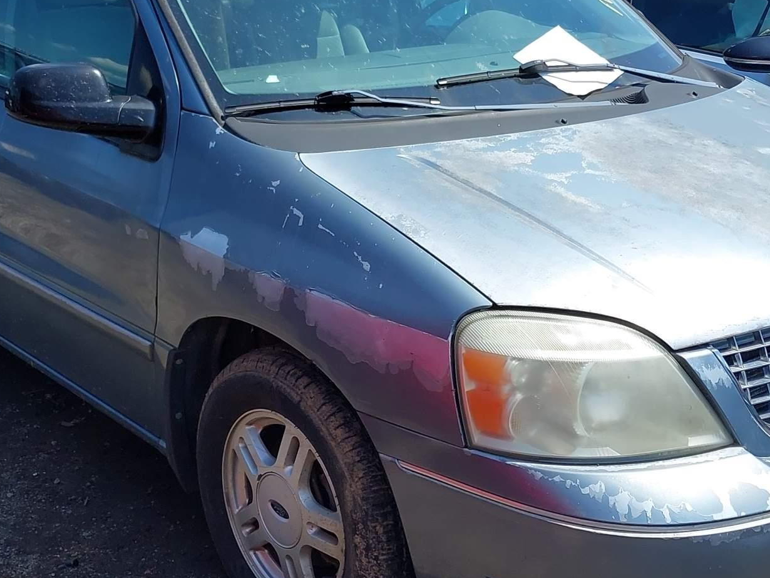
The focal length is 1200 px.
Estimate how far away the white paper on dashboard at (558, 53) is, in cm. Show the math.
Endpoints: (533, 39), (602, 88)
Real size ≈ 25.3 cm
Size in pixels = √((602 − 533)² + (88 − 39)²) = 85 px
Distance = focal length × real size / size in pixels = 1200 × 25.3 / 85 = 357.2 cm
